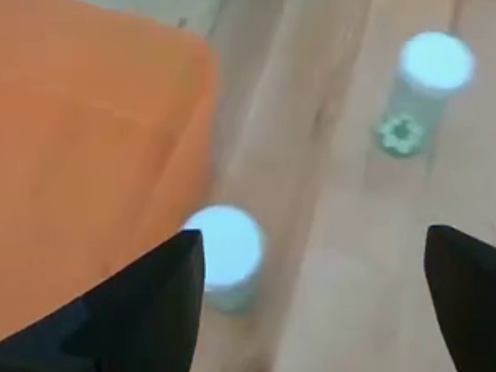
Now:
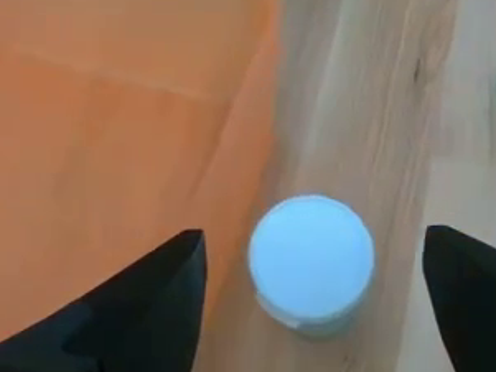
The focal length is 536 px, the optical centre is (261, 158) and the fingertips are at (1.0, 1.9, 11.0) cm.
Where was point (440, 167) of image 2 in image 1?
[329, 190]
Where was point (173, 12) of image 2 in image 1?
[137, 64]
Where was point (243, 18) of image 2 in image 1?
[189, 76]
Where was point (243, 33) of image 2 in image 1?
[188, 85]
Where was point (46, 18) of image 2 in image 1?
[32, 53]
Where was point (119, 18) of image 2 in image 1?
[93, 62]
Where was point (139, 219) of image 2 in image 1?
[100, 220]
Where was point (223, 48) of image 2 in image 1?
[173, 93]
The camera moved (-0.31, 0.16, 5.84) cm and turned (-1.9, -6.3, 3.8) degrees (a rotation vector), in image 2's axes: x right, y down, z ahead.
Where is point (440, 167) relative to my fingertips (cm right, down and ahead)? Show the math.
Same point in image 1: (329, 190)
Lens distortion: small
Without the rotation = (329, 190) rotated by (1.9, 6.3, -3.8) degrees = (391, 166)
Shift in x = 391 - 440 = -49 px
Pixels from centre = 391 - 261 = 130 px
Depth = (focal length * move right - pixels from centre * move ahead) / shift = (536 * (-0.31) - 130 * 5.84) / (-49) = (-166.16 - 759.2) / (-49) = -925.36 / (-49) = 18.9 cm
Right of the camera = (x - centre x) * depth / focal length = (440 - 261) * 18.9 / 536 = 6.3 cm
Down from the camera = (y - centre y) * depth / focal length = (167 - 158) * 18.9 / 536 = 0.3 cm
From the fingertips = (right, down, depth) - fingertips = (6.3, 0.3, 18.9) - (1.0, 1.9, 11.0) = (5.3, -1.6, 7.9) cm
Between the fingers? no
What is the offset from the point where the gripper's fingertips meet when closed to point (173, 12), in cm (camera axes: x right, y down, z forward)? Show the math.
Same point in image 1: (137, 64)
Lens distortion: small
Without the rotation = (137, 64) rotated by (1.9, 6.3, -3.8) degrees = (191, 54)
Shift in y = 54 - 12 = 42 px
Pixels from centre = 54 - 158 = -104 px
Depth = (focal length * move down - pixels from centre * move ahead) / shift = (536 * 0.16 - (-104) * 5.84) / 42 = (85.76 - (-607.36)) / 42 = 693.12 / 42 = 16.5 cm
Right of the camera = (x - centre x) * depth / focal length = (173 - 261) * 16.5 / 536 = -2.7 cm
Down from the camera = (y - centre y) * depth / focal length = (12 - 158) * 16.5 / 536 = -4.5 cm
From the fingertips = (right, down, depth) - fingertips = (-2.7, -4.5, 16.5) - (1.0, 1.9, 11.0) = (-3.7, -6.4, 5.5) cm
Between the fingers? no
